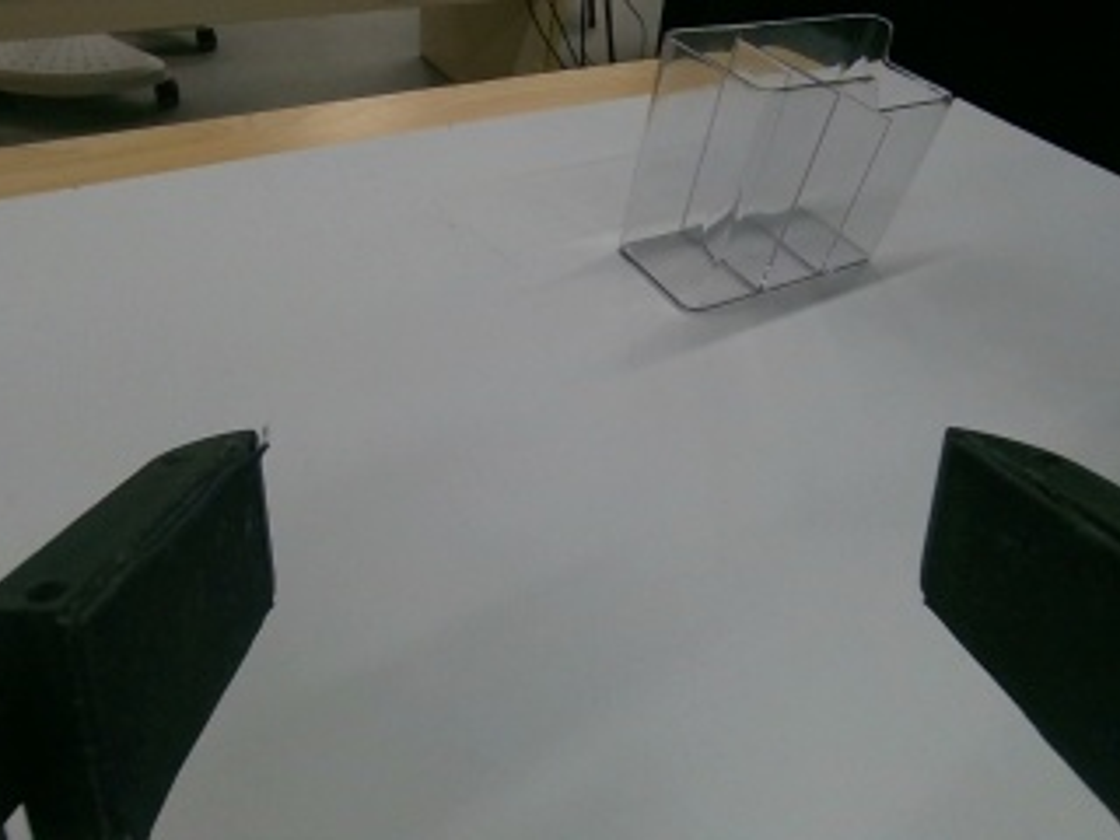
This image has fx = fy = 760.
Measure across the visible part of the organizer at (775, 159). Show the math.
Physical size ~ 13.2 cm
Edges: (635, 174), (924, 149)
Size in the image = sqrt((924 - 635)**2 + (174 - 149)**2) = 290 px
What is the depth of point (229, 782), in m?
0.183
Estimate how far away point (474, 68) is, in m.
1.873
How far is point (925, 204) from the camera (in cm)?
44.2
